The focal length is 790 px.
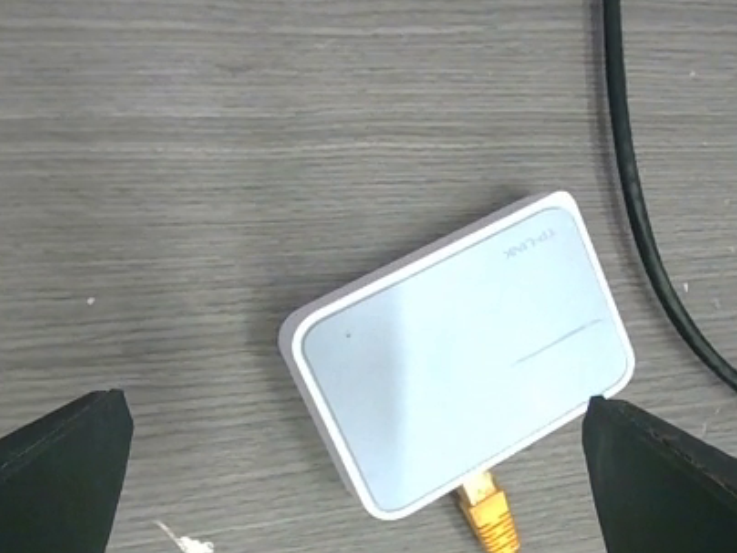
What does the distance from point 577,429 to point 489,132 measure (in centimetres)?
11.0

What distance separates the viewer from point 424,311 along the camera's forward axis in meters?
0.238

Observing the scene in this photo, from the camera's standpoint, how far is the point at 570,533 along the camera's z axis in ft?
0.919

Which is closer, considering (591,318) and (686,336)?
(591,318)

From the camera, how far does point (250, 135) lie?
9.65 inches

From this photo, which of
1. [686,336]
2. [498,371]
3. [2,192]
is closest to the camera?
[2,192]

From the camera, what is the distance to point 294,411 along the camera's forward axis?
0.250 m

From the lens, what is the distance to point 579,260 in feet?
0.834

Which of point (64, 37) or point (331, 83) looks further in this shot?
point (331, 83)

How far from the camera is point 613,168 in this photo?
0.931ft

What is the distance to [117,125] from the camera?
9.19 inches

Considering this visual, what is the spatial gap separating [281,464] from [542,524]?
0.098 m

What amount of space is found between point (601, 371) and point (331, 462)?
0.093m

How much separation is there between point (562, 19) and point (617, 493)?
19.4cm

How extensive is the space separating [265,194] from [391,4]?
74 millimetres

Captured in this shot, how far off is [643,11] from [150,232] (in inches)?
7.47

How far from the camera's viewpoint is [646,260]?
0.281 m

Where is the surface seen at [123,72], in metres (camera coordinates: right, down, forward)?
(-0.072, -0.060, 0.234)

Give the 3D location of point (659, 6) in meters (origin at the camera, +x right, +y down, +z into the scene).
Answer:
(0.105, -0.097, 0.288)

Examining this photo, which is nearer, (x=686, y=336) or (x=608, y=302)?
(x=608, y=302)

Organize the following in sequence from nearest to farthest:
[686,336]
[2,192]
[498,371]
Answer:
1. [2,192]
2. [498,371]
3. [686,336]

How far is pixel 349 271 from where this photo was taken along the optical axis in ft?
0.836

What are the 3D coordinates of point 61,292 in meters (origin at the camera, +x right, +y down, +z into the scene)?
(-0.090, 0.005, 0.229)
